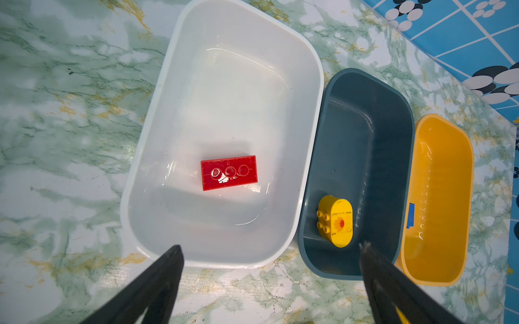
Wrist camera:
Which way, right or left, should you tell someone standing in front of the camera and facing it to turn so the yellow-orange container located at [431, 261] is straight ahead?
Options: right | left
left
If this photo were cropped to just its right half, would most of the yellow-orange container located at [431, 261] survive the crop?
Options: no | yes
yes
